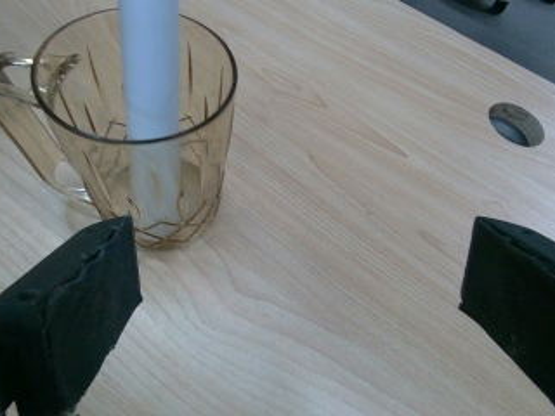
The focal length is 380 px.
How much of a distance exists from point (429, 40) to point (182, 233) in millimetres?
310

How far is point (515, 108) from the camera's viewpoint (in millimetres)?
336

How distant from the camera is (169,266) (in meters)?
0.211

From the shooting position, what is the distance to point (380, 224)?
0.250 metres

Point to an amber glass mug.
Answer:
(205, 174)

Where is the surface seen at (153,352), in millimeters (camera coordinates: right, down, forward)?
(-62, 73, 188)

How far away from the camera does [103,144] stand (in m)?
0.126

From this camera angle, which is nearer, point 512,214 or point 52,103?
point 52,103

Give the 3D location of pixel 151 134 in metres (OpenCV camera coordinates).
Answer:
(-0.058, -0.034, 0.171)

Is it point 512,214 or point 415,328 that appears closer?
point 415,328

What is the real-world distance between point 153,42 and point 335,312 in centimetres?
16.5

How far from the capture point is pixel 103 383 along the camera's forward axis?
177 mm

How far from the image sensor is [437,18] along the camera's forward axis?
144.4 centimetres

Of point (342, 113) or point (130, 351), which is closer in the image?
point (130, 351)

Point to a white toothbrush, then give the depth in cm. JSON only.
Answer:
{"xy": [151, 70], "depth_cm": 15.7}

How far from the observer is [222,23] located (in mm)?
326

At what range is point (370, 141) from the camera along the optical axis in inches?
11.28

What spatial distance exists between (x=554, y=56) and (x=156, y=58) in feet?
5.817

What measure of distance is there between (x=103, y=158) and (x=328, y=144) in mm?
177
